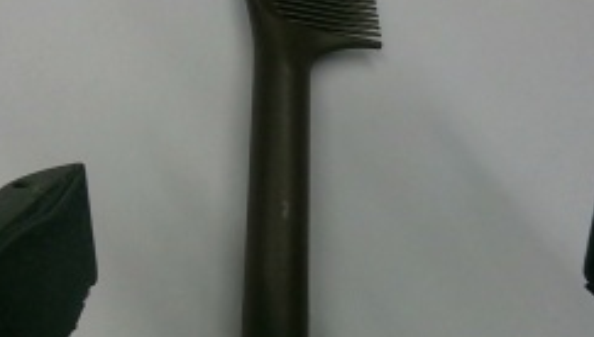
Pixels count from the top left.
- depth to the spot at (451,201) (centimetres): 18.0
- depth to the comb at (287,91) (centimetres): 16.4
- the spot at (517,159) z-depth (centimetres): 18.9
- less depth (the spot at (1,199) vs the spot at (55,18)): spot at (1,199)
